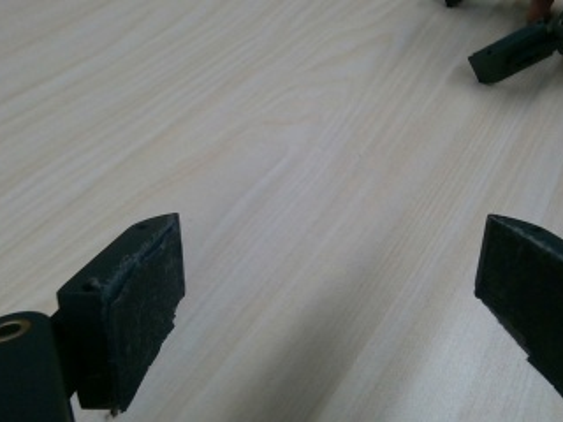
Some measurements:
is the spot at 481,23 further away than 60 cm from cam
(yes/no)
No.

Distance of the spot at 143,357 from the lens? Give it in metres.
Roughly 0.075 m.

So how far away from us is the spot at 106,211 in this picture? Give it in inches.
Roughly 7.0 in.

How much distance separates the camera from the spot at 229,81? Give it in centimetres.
Roughly 22.8 cm.

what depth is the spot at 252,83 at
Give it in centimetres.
Roughly 22.8 cm.

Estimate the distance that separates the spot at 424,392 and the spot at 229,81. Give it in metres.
Roughly 0.190 m.

